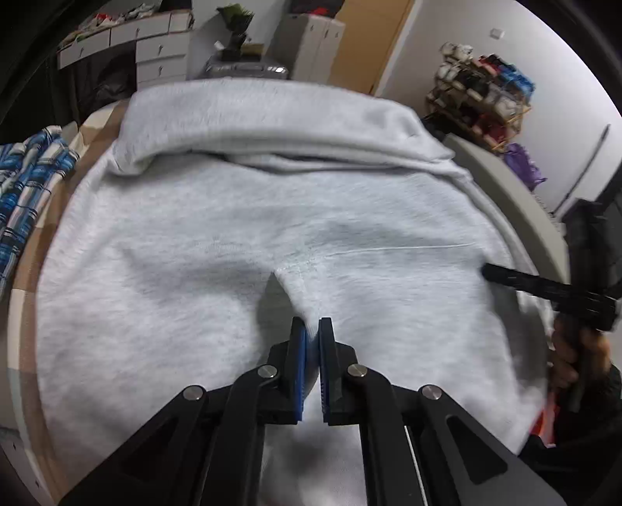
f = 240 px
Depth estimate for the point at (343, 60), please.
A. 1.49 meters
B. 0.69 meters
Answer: A.
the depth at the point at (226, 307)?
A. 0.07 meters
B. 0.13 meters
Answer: B.
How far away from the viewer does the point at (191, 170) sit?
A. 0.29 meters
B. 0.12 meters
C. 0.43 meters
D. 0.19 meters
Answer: D.
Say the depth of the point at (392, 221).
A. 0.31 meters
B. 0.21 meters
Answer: B.
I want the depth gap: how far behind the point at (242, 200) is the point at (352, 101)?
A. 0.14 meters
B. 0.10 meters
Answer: B.
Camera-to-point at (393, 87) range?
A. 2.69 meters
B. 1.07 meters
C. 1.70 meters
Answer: C.
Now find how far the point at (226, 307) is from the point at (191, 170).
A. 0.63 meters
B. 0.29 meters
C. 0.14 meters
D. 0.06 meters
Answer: C.
